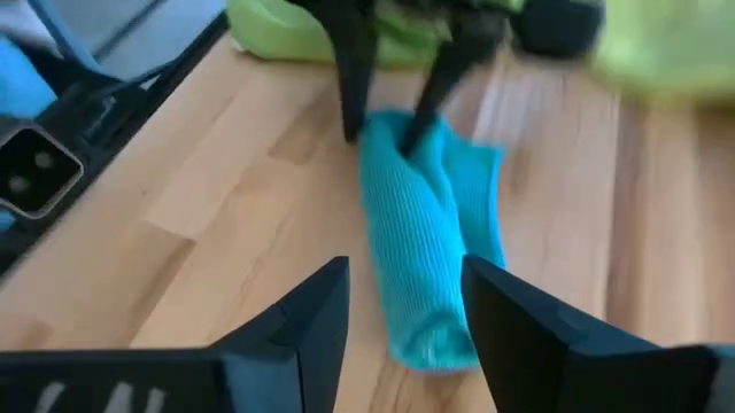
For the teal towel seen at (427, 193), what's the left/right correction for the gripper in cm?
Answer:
1.8 centimeters to the right.
